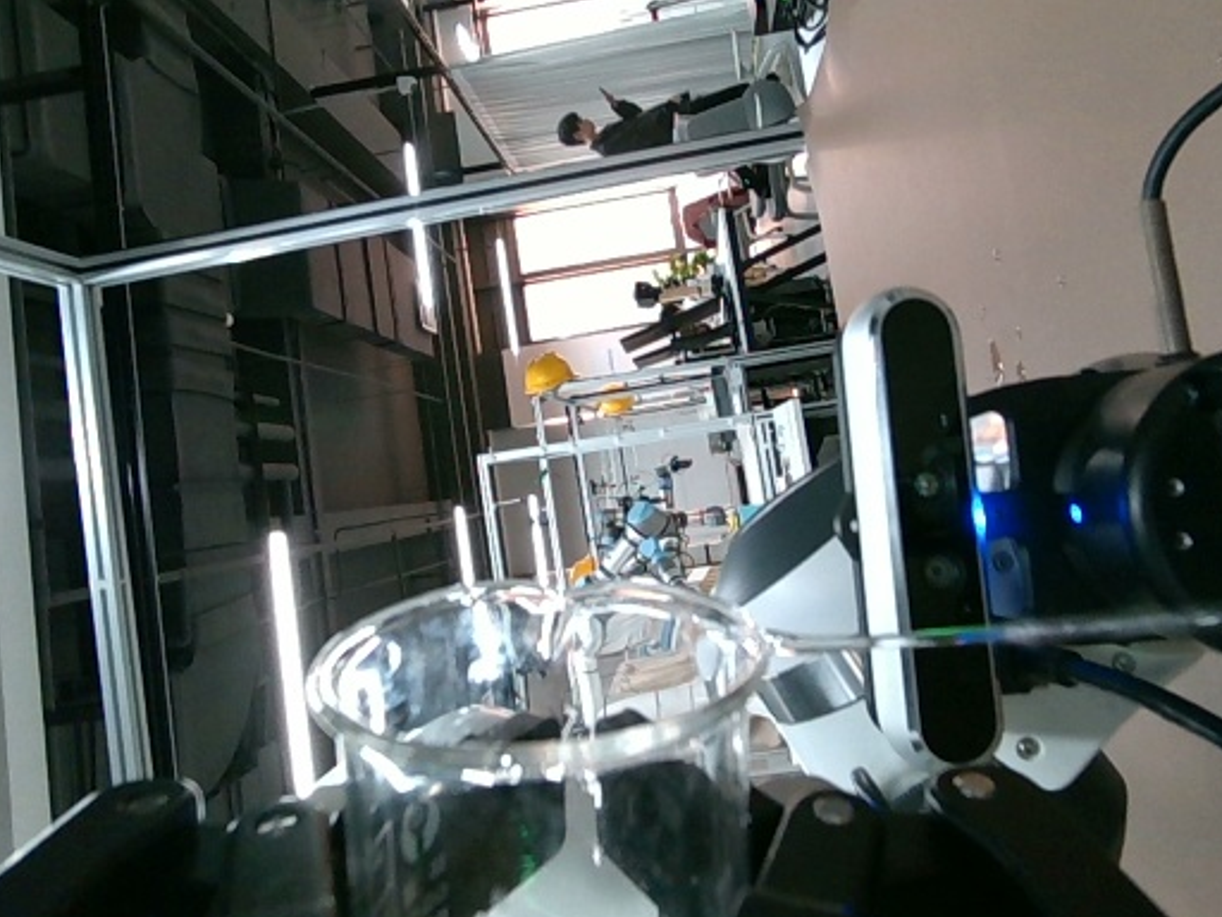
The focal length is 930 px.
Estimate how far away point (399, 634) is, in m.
0.125
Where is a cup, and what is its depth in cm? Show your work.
Position in the image: (542, 743)
Edge pixels: (347, 767), (748, 767)
Apparent size = 748 - 347 = 401 px
True size ~ 4.5 cm
Depth = focal length * true size / apparent size = 930 * 4.5 / 401 = 10.4 cm
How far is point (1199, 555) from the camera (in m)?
0.168
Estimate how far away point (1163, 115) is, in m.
0.416
